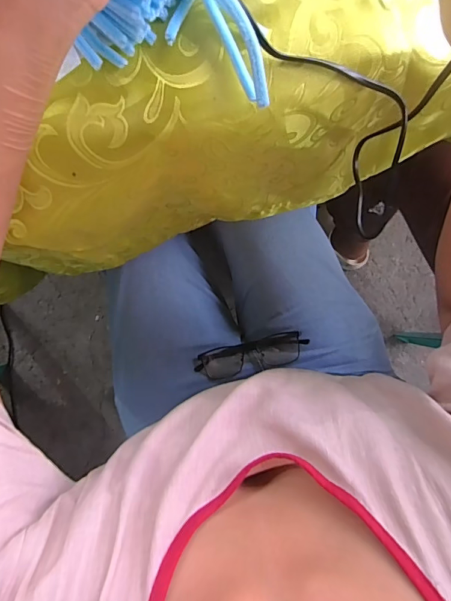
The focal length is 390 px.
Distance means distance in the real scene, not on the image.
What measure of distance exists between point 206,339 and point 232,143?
0.287 metres

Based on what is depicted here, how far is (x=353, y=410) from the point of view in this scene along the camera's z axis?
308mm

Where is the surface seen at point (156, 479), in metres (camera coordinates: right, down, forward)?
(-0.050, 0.129, 0.282)

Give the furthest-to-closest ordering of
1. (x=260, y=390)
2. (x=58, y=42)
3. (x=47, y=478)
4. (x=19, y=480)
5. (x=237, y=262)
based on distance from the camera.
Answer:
1. (x=237, y=262)
2. (x=260, y=390)
3. (x=47, y=478)
4. (x=19, y=480)
5. (x=58, y=42)

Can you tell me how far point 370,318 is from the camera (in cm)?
53.2

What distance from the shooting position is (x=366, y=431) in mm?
282

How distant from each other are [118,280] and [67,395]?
63.2 centimetres

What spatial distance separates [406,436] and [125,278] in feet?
1.209

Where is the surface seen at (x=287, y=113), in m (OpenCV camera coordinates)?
(0.042, -0.128, 0.268)

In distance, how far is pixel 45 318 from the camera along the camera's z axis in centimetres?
100.5

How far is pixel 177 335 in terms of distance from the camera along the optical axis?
19.65 inches

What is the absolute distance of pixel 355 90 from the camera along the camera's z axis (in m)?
0.268

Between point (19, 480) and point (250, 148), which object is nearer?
point (19, 480)

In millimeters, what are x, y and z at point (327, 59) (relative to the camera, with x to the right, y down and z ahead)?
(66, -155, 252)

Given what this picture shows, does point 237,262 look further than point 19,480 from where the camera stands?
Yes

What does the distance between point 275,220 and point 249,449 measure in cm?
28.5

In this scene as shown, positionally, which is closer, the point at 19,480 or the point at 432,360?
the point at 19,480

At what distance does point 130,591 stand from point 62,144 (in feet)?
0.883

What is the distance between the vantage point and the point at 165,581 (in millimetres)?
212

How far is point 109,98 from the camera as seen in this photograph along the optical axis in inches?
10.10

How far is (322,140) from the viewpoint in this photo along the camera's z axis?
1.063ft

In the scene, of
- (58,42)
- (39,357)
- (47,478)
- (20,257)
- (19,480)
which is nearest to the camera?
(58,42)

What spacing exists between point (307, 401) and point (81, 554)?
193 millimetres
